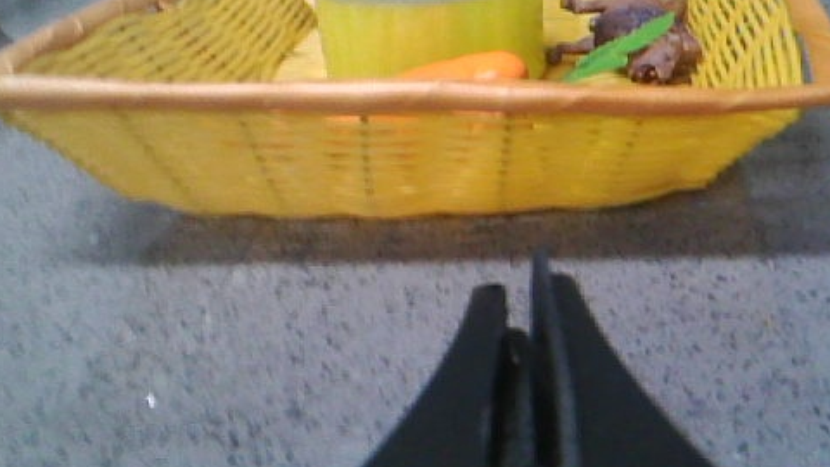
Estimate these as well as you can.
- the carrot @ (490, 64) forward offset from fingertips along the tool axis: 206 millimeters
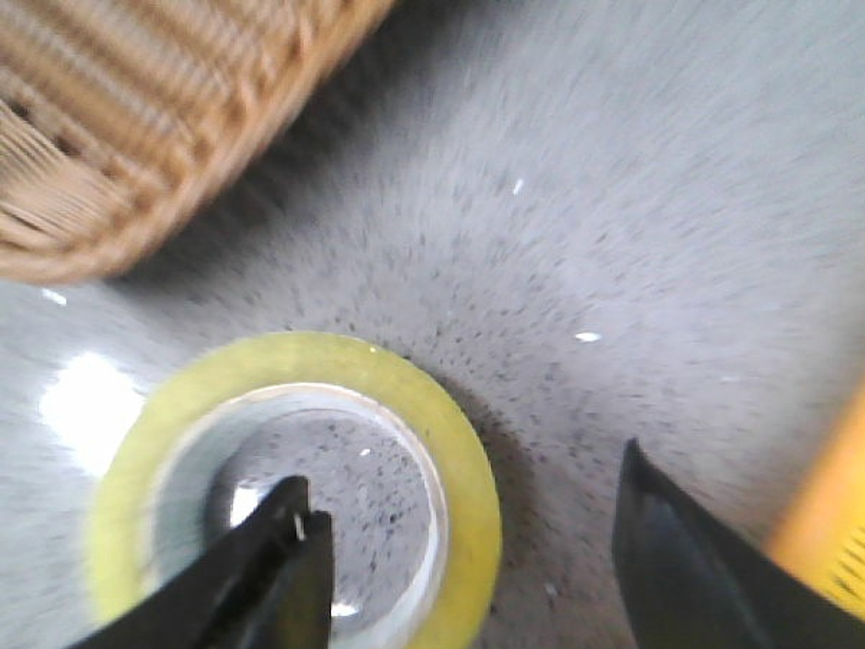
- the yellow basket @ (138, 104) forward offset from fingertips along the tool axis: 169 millimeters
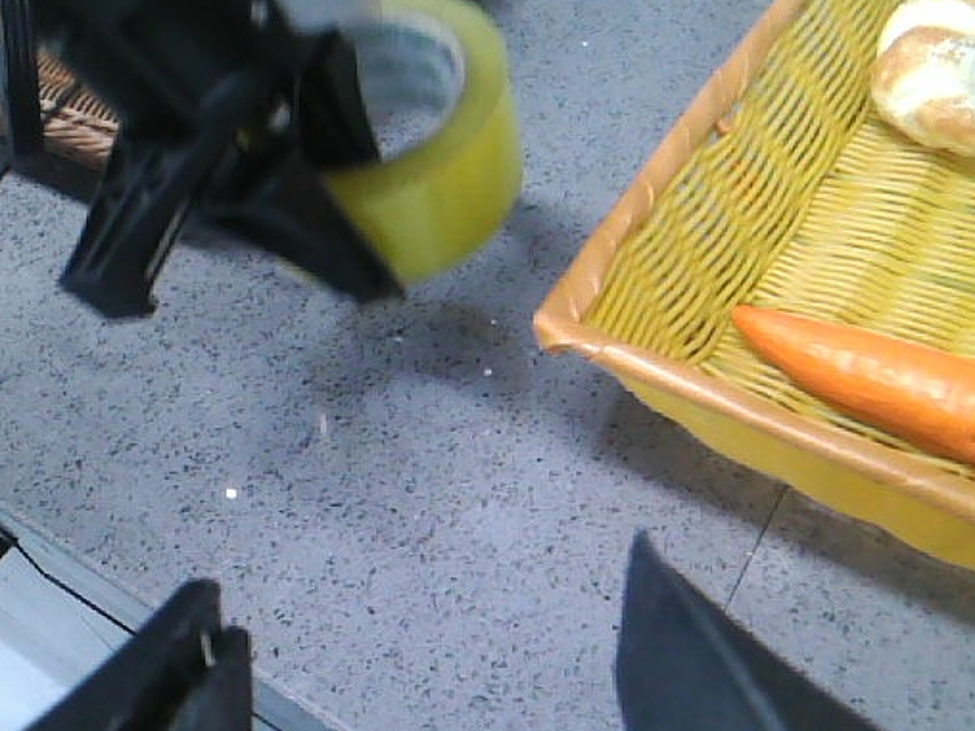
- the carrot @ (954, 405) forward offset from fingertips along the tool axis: 181 millimeters
